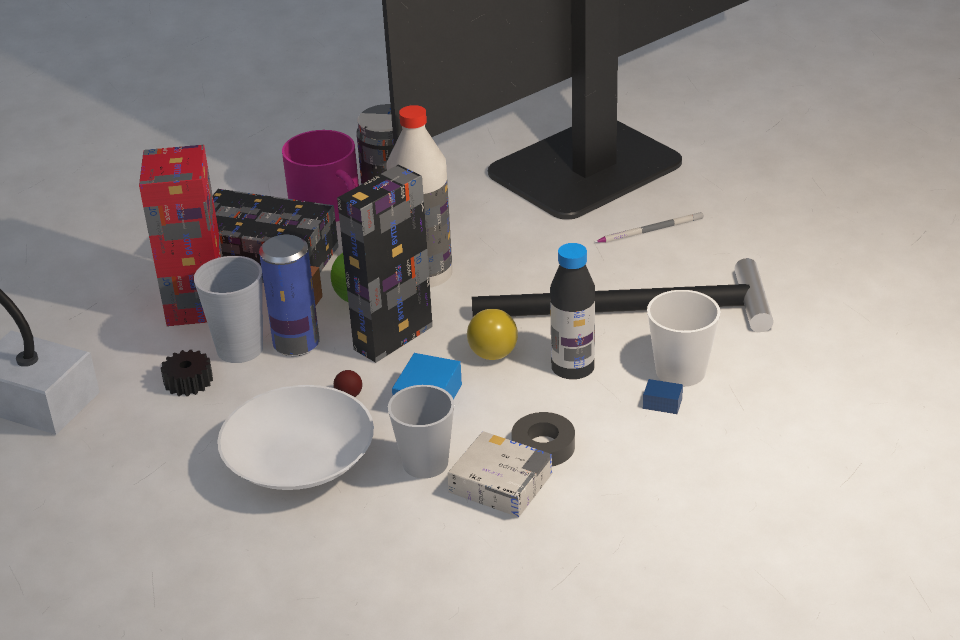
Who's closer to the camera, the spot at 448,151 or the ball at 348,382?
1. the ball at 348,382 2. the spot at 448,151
1.
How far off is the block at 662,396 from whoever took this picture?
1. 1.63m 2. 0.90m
1.
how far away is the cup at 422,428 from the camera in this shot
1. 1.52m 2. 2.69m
1.
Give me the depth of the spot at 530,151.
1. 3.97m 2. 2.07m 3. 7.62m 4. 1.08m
2.
